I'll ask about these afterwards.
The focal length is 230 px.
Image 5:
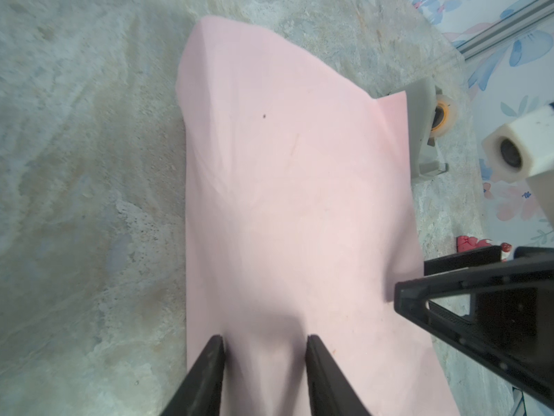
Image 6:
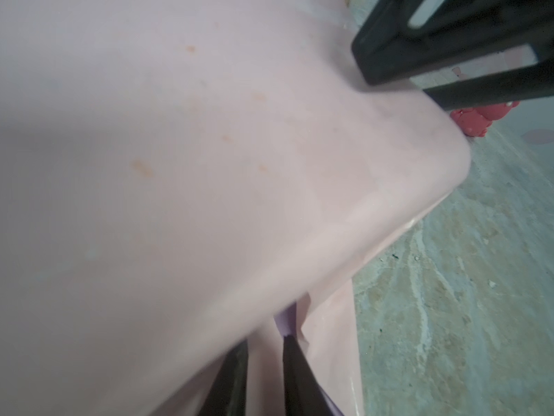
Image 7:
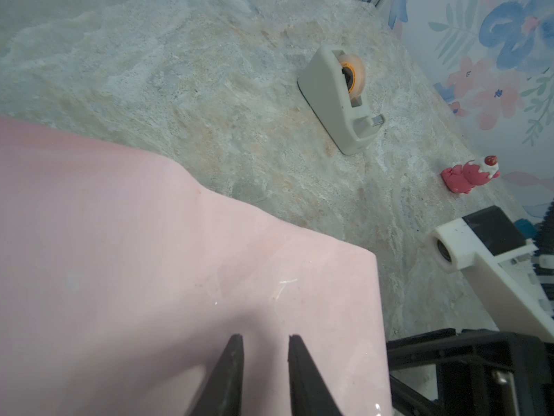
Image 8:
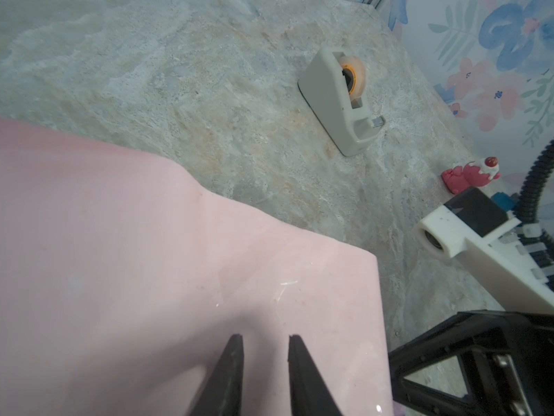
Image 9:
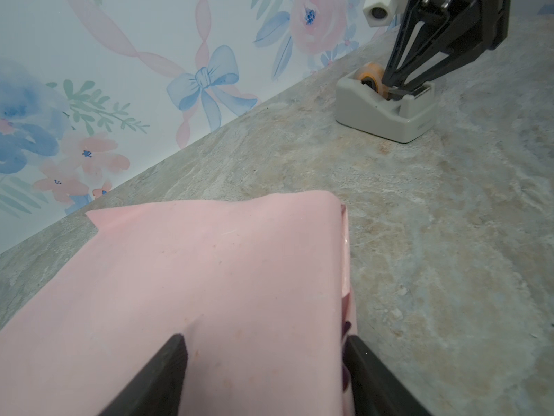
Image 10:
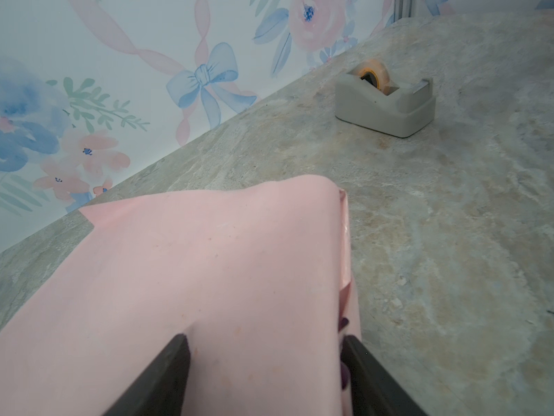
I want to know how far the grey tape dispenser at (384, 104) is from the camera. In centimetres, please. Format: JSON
{"answer_cm": 27.8}
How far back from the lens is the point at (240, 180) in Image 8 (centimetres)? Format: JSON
{"answer_cm": 22.0}
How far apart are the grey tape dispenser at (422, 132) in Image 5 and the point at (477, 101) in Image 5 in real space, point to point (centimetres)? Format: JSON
{"answer_cm": 45.8}
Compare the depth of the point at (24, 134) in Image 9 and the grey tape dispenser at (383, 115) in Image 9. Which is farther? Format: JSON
{"answer": "point at (24, 134) in Image 9"}
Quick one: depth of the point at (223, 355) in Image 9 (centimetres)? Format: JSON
{"answer_cm": 9.1}
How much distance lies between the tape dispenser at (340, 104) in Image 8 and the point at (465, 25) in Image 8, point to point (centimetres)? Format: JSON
{"answer_cm": 44.0}
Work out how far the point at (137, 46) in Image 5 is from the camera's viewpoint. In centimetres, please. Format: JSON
{"answer_cm": 14.8}
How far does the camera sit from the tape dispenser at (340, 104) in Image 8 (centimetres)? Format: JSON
{"answer_cm": 27.9}
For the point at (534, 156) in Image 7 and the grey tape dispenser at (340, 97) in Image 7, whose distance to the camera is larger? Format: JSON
{"answer": "point at (534, 156) in Image 7"}
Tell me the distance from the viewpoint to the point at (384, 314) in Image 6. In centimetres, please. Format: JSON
{"answer_cm": 13.7}
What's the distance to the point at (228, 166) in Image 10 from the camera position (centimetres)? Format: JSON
{"answer_cm": 34.7}
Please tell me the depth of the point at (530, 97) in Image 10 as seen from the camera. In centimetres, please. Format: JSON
{"answer_cm": 26.4}
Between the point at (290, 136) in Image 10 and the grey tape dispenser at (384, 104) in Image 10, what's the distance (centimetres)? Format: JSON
{"answer_cm": 13.0}
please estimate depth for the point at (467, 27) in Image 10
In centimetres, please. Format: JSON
{"answer_cm": 43.0}
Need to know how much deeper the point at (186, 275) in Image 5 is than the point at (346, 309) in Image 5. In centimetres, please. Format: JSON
{"answer_cm": 2.4}
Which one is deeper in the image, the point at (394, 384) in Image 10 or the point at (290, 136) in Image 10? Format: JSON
{"answer": "point at (290, 136) in Image 10"}
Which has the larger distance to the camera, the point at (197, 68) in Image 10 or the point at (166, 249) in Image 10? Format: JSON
{"answer": "point at (197, 68) in Image 10"}
